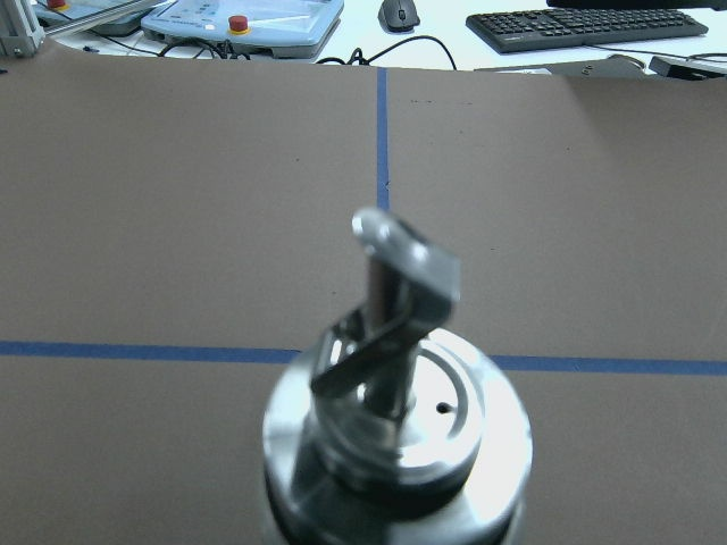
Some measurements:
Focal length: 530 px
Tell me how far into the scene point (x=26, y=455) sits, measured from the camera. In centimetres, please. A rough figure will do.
It's 26 cm away.
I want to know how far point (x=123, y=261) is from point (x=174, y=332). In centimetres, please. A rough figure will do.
8 cm or so.
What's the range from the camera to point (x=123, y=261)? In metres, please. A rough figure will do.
Looks like 0.36 m.
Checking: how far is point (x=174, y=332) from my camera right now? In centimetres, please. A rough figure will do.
It's 32 cm away.
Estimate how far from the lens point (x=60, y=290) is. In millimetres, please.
Somewhere near 339 mm.
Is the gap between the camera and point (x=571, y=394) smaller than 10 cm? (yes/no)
no
